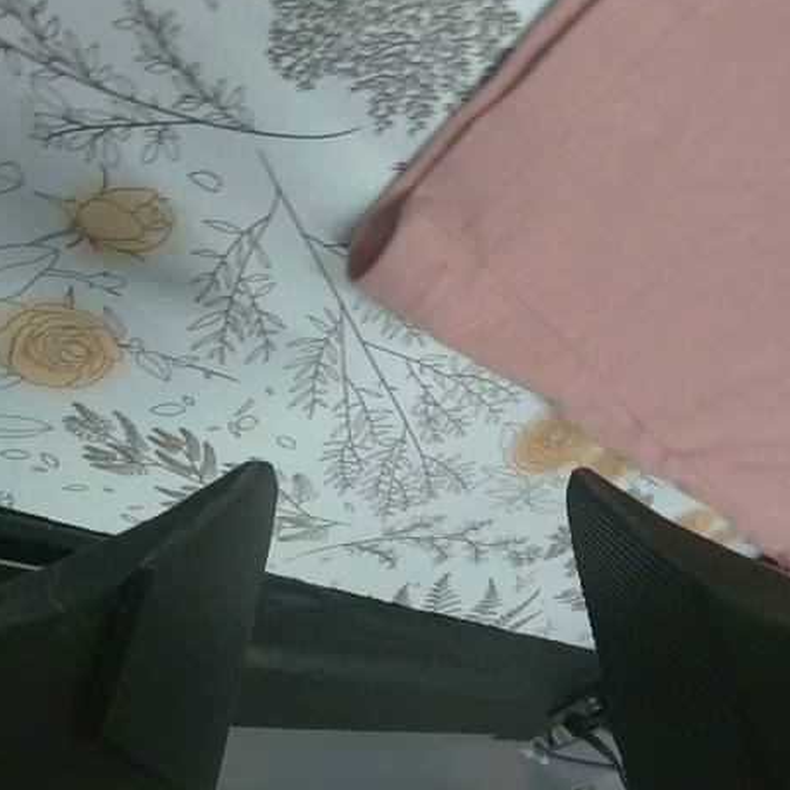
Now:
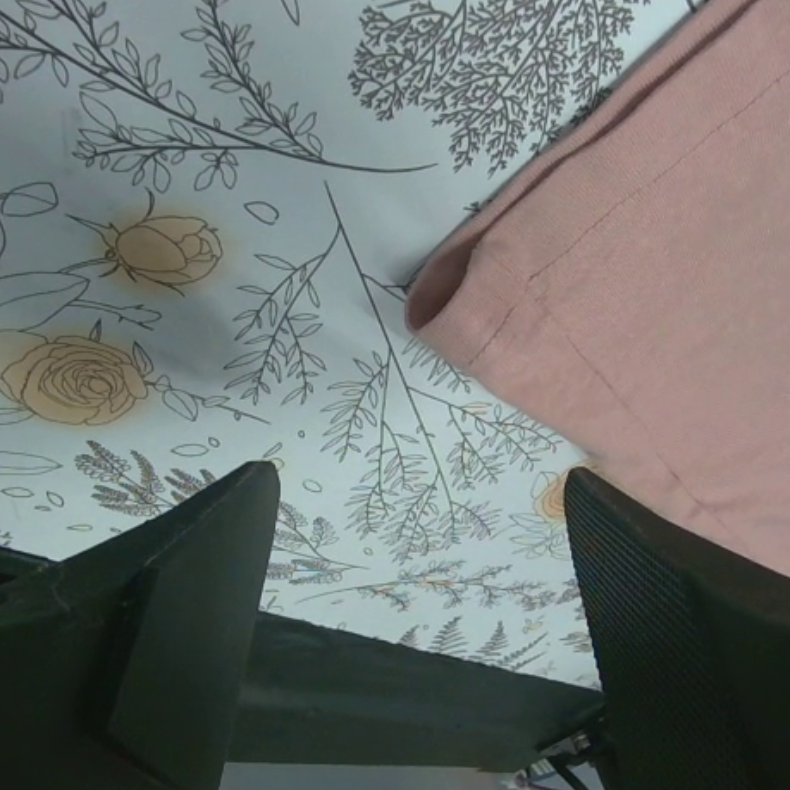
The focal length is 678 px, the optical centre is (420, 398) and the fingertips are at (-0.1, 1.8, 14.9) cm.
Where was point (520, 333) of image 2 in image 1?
[458, 284]
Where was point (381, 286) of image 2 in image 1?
[324, 245]
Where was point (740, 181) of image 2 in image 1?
[651, 129]
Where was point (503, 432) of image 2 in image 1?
[462, 384]
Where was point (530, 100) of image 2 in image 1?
[438, 64]
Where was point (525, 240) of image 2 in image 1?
[450, 194]
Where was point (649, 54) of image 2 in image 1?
[544, 13]
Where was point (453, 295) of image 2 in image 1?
[386, 250]
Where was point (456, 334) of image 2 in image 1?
[395, 288]
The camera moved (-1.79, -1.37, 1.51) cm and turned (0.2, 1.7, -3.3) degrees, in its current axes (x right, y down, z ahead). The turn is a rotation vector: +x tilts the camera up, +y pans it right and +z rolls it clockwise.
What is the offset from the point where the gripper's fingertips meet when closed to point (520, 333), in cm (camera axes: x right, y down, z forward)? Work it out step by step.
Same point in image 1: (458, 284)
Lens distortion: small
Corrected for the turn = (458, 284) rotated by (-0.2, -1.7, 3.3) degrees = (444, 288)
Shift in x = 444 - 520 = -76 px
Pixels from centre = 444 - 420 = 24 px
Depth = (focal length · move right - pixels from centre · move ahead) / shift = (678 · (-1.79) - 24 · 1.51) / (-76) = (-1213.62 - 36.24) / (-76) = -1249.86 / (-76) = 16.4 cm
Right of the camera = (x - centre x) · depth / focal length = (520 - 420) · 16.4 / 678 = 2.4 cm
Down from the camera = (y - centre y) · depth / focal length = (333 - 398) · 16.4 / 678 = -1.6 cm
From the fingertips = (right, down, depth) - fingertips = (2.4, -1.6, 16.4) - (-0.1, 1.8, 14.9) = (2.5, -3.4, 1.5) cm
Would the fingertips close on that exact spot? no
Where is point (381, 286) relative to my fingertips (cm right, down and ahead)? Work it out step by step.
Same point in image 1: (324, 245)
Lens distortion: small
Corrected for the turn = (324, 245) rotated by (-0.2, -1.7, 3.3) degrees = (312, 241)
Shift in x = 312 - 381 = -69 px
Pixels from centre = 312 - 420 = -108 px
Depth = (focal length · move right - pixels from centre · move ahead) / shift = (678 · (-1.79) - (-108) · 1.51) / (-69) = (-1213.62 - (-163.08)) / (-69) = -1050.54 / (-69) = 15.2 cm
Right of the camera = (x - centre x) · depth / focal length = (381 - 420) · 15.2 / 678 = -0.9 cm
Down from the camera = (y - centre y) · depth / focal length = (286 - 398) · 15.2 / 678 = -2.5 cm
From the fingertips = (right, down, depth) - fingertips = (-0.9, -2.5, 15.2) - (-0.1, 1.8, 14.9) = (-0.8, -4.3, 0.3) cm
Would the fingertips close on that exact spot? no
